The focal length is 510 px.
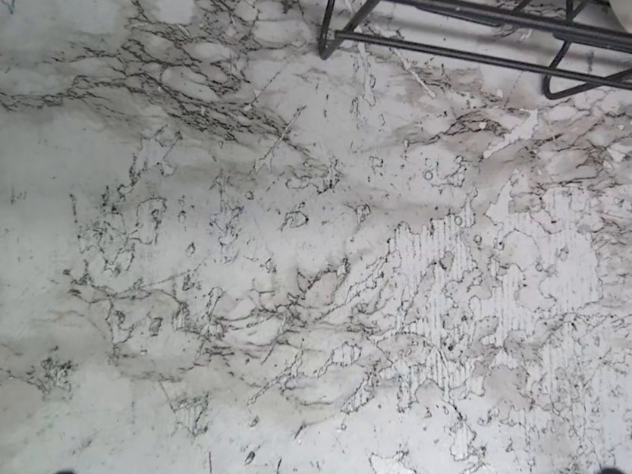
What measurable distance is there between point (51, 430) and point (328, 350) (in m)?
0.140

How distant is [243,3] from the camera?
0.928ft

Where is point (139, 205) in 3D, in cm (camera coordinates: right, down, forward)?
(-9.1, -1.6, 26.5)

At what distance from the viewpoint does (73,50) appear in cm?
26.4

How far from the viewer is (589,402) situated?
304 mm

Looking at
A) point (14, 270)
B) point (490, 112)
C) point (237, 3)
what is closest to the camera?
point (14, 270)

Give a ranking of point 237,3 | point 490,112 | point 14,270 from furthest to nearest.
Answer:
point 490,112 > point 237,3 > point 14,270

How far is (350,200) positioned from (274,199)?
43 mm

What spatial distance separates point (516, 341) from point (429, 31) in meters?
0.180

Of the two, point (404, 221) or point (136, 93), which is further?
point (404, 221)

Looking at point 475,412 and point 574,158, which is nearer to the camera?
point 475,412

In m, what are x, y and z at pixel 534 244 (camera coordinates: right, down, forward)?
(0.132, 0.004, 0.305)

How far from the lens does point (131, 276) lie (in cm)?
26.2

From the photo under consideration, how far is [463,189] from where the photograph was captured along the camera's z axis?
0.300 meters

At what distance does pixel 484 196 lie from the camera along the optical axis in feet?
0.989

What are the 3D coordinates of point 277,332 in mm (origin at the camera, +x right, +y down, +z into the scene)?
(-20, 47, 274)

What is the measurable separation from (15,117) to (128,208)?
2.78 inches

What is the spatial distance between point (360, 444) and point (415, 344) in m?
0.058

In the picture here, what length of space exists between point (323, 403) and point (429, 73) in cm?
18.8

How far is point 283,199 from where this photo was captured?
0.280 metres

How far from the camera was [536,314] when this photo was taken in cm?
30.2

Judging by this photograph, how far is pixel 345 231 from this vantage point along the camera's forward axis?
0.934ft
